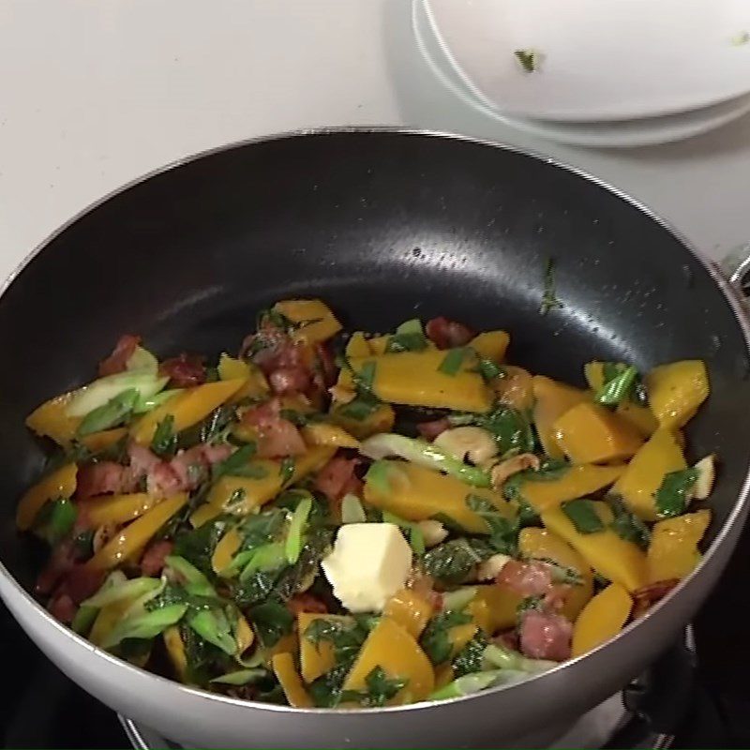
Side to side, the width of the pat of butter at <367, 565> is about 3 cm.
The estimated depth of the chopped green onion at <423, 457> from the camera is 64 cm.
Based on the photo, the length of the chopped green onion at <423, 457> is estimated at 5 cm.
